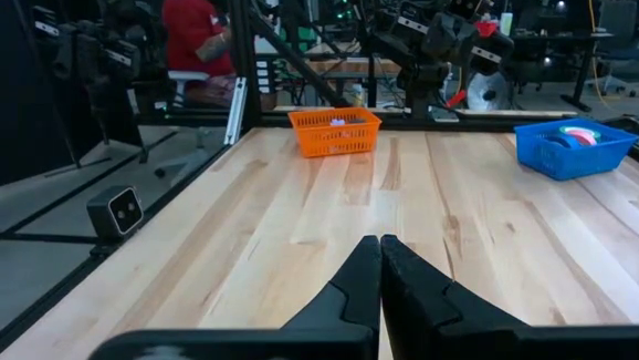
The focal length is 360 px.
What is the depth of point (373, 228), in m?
0.428
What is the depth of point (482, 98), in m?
3.337
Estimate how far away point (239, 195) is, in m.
0.507
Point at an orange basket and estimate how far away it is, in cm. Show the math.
Location: (325, 140)
Edge pixels: (297, 135), (378, 128)
Span in pixels = √((378 − 297)² + (135 − 128)²) = 81 px
Real span ≈ 14.2 cm
Distance = focal length × real span / span in pixels = 360 × 14.2 / 81 = 63.1 cm
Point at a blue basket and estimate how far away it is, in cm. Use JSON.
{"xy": [566, 163], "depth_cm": 51.6}
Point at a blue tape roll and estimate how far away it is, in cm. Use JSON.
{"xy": [566, 140], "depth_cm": 54.0}
